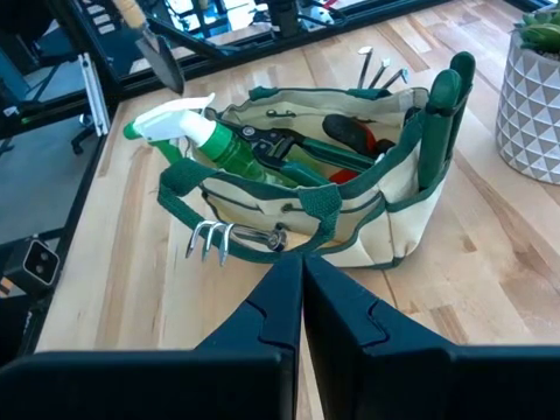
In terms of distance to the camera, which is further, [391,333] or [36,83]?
[36,83]

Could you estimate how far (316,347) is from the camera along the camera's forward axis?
0.089m

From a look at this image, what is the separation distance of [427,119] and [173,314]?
0.948 feet

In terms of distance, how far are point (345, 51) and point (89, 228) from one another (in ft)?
1.633

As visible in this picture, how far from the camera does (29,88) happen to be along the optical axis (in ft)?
10.992

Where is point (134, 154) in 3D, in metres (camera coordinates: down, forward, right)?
(-0.088, 0.595, -0.231)

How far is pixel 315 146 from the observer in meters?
0.313

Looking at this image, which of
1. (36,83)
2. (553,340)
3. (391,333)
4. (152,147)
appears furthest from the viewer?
(36,83)

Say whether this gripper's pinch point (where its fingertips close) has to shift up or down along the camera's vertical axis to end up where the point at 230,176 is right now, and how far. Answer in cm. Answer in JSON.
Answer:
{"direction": "up", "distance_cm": 4.2}

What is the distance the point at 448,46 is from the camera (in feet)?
1.926

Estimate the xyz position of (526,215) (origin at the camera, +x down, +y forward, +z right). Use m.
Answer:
(0.005, 0.357, 0.230)

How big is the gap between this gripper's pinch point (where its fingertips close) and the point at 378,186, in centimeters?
16.5

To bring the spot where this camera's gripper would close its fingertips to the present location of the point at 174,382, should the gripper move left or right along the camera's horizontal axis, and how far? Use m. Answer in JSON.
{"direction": "left", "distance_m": 0.017}

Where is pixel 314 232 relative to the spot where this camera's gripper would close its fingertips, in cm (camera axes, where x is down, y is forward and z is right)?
(-0.1, 17.5, 1.8)

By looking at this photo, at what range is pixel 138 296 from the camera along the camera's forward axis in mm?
399

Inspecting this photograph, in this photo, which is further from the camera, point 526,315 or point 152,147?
point 152,147

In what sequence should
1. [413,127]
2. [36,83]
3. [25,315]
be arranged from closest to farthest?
[413,127]
[25,315]
[36,83]

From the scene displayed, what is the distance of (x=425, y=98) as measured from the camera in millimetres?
277

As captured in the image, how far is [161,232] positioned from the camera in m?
0.459

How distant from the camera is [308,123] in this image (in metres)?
0.326

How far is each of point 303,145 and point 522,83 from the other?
0.660 ft

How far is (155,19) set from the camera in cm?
64.8

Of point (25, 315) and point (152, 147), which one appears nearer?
point (25, 315)

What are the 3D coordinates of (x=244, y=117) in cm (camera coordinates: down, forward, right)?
(-8.6, 34.9, -3.3)

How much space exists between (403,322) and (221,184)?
23.0 centimetres

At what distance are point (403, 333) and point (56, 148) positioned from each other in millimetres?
2909

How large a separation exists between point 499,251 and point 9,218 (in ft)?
7.961
